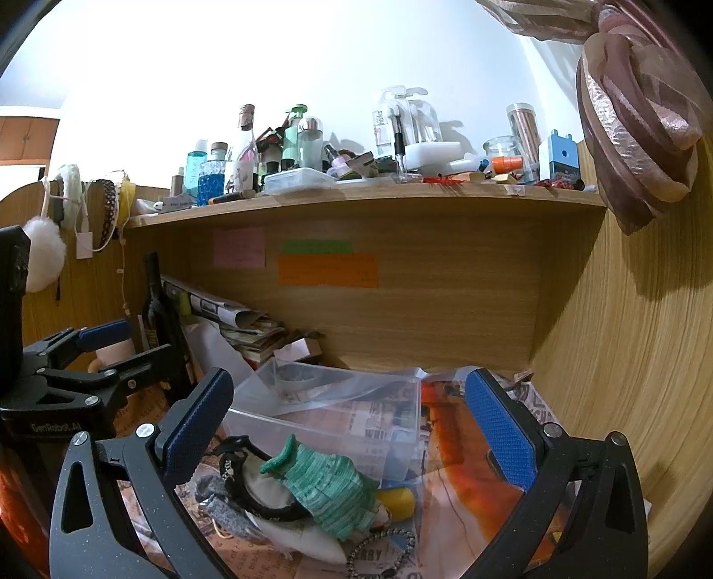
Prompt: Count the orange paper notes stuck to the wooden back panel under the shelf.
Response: There is one orange note on the panel.

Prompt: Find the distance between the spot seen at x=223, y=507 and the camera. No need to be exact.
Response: 21 centimeters

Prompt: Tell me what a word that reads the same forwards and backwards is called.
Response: A word that reads the same in both directions is called a palindrome.

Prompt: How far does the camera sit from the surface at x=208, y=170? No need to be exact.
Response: 37 centimeters

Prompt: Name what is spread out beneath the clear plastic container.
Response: Printed newspaper sheets

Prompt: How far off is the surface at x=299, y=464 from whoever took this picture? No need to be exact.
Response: 21 centimeters

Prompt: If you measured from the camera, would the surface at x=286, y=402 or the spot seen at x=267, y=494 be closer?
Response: the spot seen at x=267, y=494

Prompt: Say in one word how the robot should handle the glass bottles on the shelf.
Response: Gently

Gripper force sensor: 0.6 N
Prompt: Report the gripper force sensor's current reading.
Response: The gripper force sensor reads 0.6 N.

